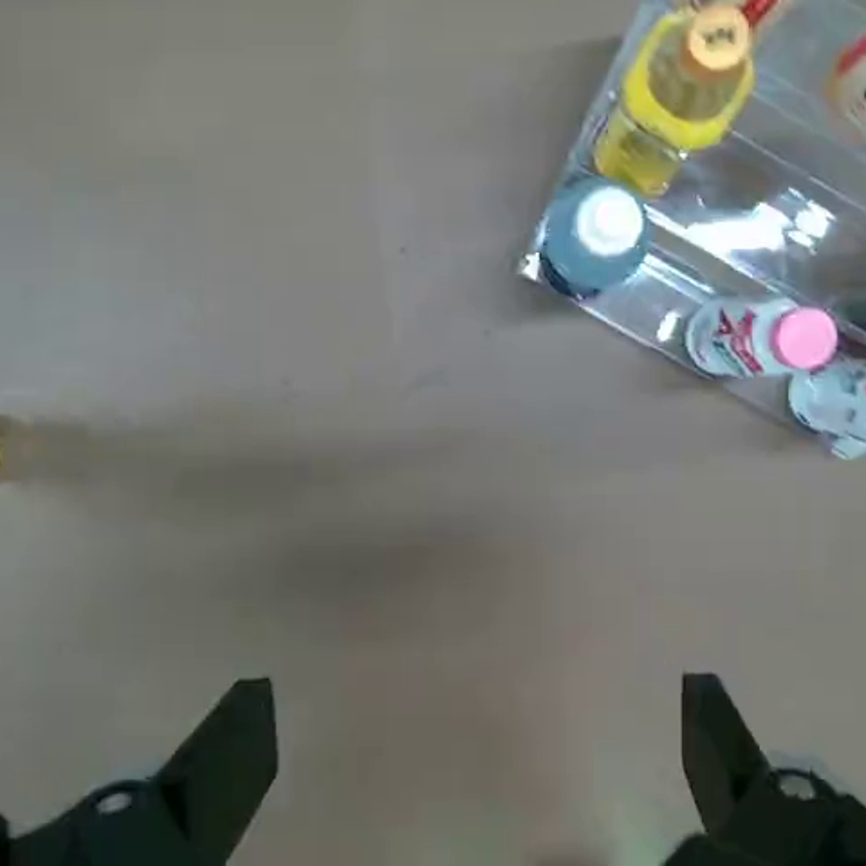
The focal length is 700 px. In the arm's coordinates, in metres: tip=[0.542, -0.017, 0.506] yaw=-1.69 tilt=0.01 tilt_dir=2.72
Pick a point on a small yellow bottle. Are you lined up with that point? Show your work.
Small yellow bottle: at (688, 85)
Going straight down, the gripper lands at: (518, 425)
Gap right in the picture ≈ 0.087 m
Gap up in the picture ≈ 0.198 m
Picture right, in the arm's axes = (cos(yaw), sin(yaw)) = (cos(-1.69), sin(-1.69)) = (-0.119, -0.993)
Picture up, in the arm's axes = (-sin(yaw), cos(yaw)) = (0.993, -0.119)
Move = gap right · picture right + gap up · picture up = 0.087 · (-0.119, -0.993) + 0.198 · (0.993, -0.119) = (0.186, -0.110) m
New position = tip + move = (0.542, -0.017) + (0.186, -0.110) = (0.728, -0.127) m
Distance to move = √(0.186² + (-0.110)²) = 0.216 m
Lined up (within 0.02 m)? 0.216 ≥ 0.02, so no
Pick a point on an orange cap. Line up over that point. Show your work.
Orange cap: at (715, 46)
Going straight down, the gripper lands at: (518, 425)
Gap right in the picture ≈ 0.094 m
Gap up in the picture ≈ 0.208 m
Picture right, in the arm's axes = (cos(yaw), sin(yaw)) = (cos(-1.69), sin(-1.69)) = (-0.119, -0.993)
Picture up, in the arm's axes = (-sin(yaw), cos(yaw)) = (0.993, -0.119)
Move = gap right · picture right + gap up · picture up = 0.094 · (-0.119, -0.993) + 0.208 · (0.993, -0.119) = (0.195, -0.118) m
New position = tip + move = (0.542, -0.017) + (0.195, -0.118) = (0.737, -0.135) m
Distance to move = √(0.195² + (-0.118)²) = 0.228 m
Lined up to begin with (within 0.02 m)? 0.228 ≥ 0.02, so no
